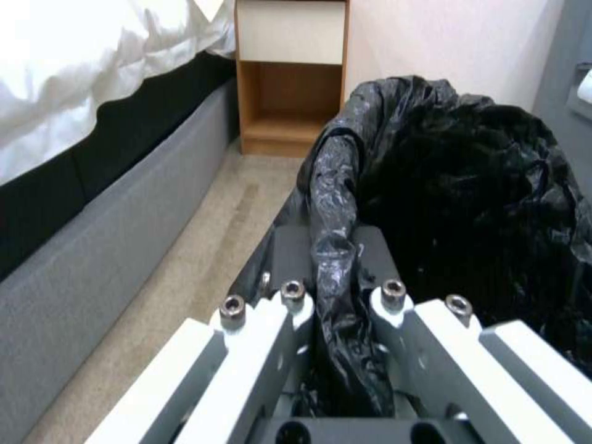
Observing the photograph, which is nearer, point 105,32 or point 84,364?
point 105,32

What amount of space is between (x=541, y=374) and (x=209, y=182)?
101.4 centimetres

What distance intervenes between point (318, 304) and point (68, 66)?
0.47 meters

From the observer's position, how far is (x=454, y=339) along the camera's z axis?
0.232 ft

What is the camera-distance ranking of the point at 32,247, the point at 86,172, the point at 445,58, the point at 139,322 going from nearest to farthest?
the point at 32,247 → the point at 86,172 → the point at 139,322 → the point at 445,58

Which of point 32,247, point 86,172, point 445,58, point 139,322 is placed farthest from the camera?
point 445,58

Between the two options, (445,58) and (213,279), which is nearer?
(213,279)

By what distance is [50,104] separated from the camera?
0.40 m

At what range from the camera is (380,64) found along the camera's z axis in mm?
1324

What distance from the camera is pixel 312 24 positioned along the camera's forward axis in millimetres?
999

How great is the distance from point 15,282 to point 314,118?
109.0 centimetres

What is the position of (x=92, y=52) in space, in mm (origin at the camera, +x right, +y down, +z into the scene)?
(-299, -189, 444)

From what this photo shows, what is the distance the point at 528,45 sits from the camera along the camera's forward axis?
1221 millimetres

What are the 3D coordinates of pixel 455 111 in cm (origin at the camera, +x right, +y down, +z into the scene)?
(9.0, -4.6, 16.8)

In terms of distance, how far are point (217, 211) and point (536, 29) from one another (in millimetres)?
1352

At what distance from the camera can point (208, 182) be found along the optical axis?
3.265 feet

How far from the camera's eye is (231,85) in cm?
122.9

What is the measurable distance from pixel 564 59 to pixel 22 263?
1.65 metres

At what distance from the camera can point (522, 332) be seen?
2.96 inches

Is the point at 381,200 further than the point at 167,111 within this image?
No

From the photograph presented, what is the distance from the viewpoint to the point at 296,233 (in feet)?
0.39

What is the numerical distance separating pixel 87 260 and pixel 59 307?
2.86 inches

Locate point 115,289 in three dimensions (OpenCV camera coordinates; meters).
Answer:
(-0.363, 0.103, 0.607)
